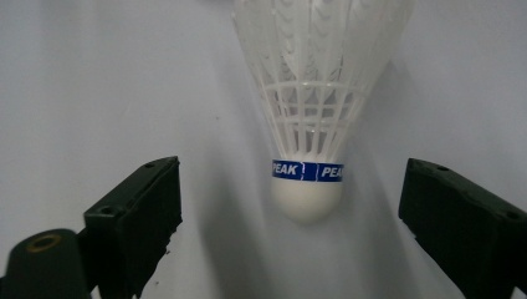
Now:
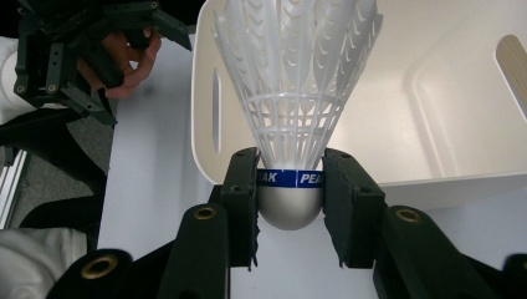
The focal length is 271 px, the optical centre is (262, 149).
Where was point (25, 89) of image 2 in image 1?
moved
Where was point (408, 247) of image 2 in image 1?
on the gripper
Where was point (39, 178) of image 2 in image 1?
out of view
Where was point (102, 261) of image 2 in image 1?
on the gripper
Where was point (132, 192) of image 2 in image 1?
out of view
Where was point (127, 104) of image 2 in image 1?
out of view
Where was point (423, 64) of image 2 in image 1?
out of view
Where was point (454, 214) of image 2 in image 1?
out of view
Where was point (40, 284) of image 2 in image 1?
out of view
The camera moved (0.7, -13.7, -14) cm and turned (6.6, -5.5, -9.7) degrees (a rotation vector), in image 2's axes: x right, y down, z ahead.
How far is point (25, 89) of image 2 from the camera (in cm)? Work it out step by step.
Match in image 1: it moved, so can't triangulate
Depth by eye ~ 20.6 cm
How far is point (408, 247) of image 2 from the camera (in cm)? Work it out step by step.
Match in image 1: it moves with the camera, so can't triangulate
Depth by eye ~ 5.6 cm
